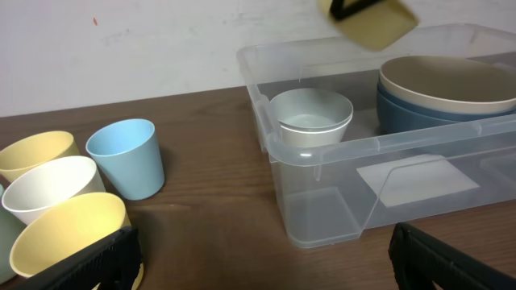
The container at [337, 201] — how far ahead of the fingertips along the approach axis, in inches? 4.3 inches
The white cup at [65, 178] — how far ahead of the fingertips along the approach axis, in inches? 6.6 inches
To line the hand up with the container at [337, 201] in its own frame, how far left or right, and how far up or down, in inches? right by 2.7 inches, then down by 2.8 inches
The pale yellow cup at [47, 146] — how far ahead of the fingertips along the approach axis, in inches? 8.5 inches
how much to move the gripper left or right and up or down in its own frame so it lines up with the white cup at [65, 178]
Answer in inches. left by 8.3 inches, then down by 3.3 inches
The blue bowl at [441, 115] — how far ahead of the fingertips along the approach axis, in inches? 8.6 inches
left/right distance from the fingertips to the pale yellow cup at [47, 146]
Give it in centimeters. left by 26.3 centimeters
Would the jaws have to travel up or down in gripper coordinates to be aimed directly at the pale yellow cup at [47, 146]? down
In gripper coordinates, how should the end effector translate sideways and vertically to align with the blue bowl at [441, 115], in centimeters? right by 21.4 centimeters, then down by 3.0 centimeters
